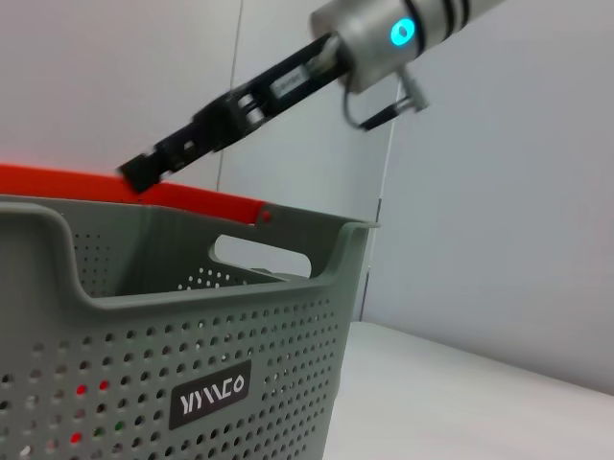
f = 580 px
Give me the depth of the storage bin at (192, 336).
280 mm

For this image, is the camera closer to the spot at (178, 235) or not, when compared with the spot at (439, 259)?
yes

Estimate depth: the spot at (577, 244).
822 mm

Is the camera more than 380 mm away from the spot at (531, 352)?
yes

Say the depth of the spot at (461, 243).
905 mm

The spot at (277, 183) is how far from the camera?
734 mm

